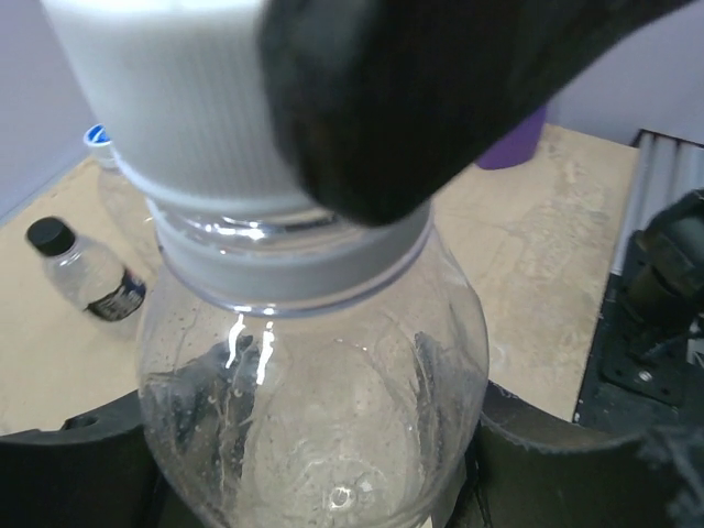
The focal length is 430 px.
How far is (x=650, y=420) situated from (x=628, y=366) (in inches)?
1.97

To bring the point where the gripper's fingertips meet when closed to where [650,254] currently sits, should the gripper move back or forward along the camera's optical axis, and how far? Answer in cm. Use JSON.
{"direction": "forward", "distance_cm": 21.6}

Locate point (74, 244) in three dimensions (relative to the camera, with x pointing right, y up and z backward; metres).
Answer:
(-0.236, 0.019, -0.352)

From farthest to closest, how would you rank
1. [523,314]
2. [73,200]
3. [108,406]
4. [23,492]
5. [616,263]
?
[73,200] → [616,263] → [523,314] → [108,406] → [23,492]

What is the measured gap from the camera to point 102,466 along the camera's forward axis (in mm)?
56

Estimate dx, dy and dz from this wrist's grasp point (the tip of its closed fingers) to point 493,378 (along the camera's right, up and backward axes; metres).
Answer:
(0.138, -0.083, -0.265)

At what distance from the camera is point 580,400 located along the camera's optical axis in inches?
15.63

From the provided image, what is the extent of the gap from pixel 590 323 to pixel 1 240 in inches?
27.75

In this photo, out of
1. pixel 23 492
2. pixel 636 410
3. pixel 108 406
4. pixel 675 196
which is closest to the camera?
pixel 23 492

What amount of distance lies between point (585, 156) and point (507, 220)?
6.68 inches

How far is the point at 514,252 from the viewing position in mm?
496

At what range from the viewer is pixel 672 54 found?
0.515 meters

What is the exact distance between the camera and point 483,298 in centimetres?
46.3

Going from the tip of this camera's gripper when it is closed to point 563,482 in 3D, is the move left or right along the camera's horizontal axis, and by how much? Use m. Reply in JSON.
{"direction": "right", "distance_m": 0.031}

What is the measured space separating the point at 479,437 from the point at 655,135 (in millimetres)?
687

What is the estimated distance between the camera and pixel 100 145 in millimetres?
307

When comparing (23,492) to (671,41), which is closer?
(23,492)

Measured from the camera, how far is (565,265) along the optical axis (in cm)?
48.4

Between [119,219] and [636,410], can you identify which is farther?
[636,410]

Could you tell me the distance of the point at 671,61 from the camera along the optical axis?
52.1cm

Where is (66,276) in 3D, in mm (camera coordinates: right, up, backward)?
(-246, -8, -356)

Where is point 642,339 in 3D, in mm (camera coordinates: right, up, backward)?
(278, -71, -416)

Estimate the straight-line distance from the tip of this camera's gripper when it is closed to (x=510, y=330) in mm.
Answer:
339

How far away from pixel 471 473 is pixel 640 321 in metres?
0.436

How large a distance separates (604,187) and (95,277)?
1.924 feet

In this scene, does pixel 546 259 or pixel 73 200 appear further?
pixel 73 200

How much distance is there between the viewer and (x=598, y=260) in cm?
48.6
